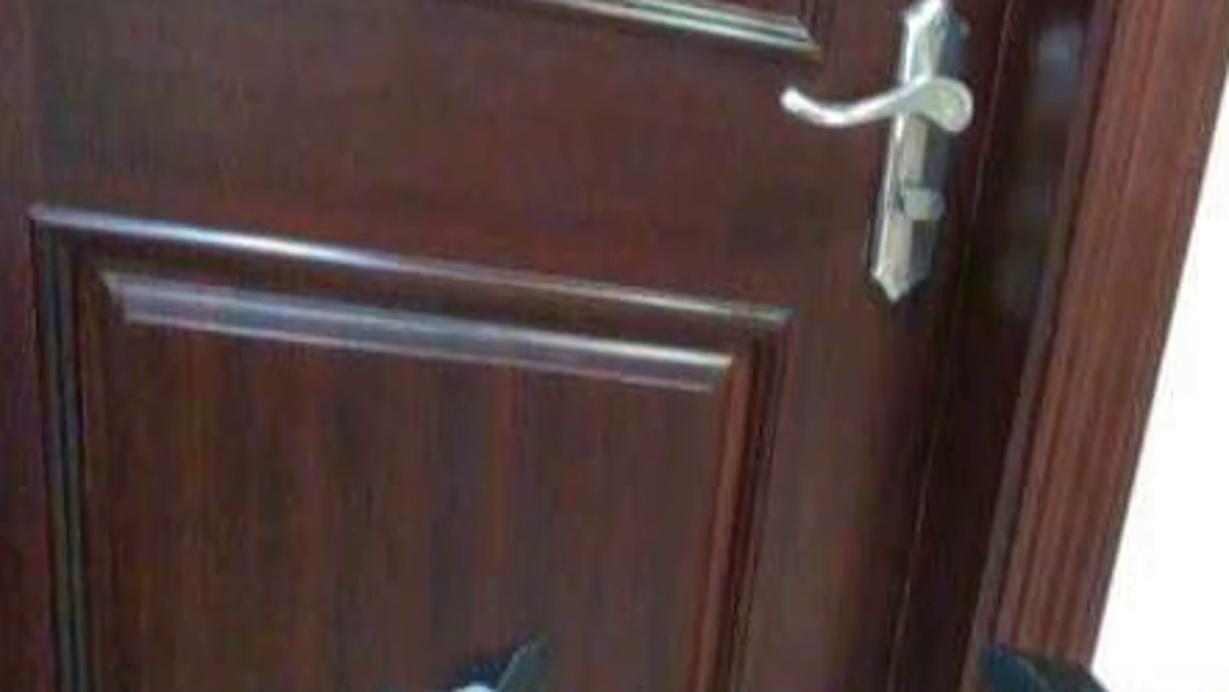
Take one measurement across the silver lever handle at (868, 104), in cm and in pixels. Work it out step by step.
True size: about 11.8 cm
Opposite edges: (782, 104), (971, 104)
Size in the image = 971 - 782 = 189 px
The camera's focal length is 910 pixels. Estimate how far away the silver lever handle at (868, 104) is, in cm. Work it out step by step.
Distance from the camera = focal length * true size / size in the image = 910 * 11.8 / 189 = 56.8 cm
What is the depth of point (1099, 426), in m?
0.545
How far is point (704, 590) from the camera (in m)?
0.668
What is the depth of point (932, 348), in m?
0.642
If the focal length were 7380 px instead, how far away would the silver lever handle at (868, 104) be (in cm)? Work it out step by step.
Distance from the camera = focal length * true size / size in the image = 7380 * 11.8 / 189 = 460.8 cm
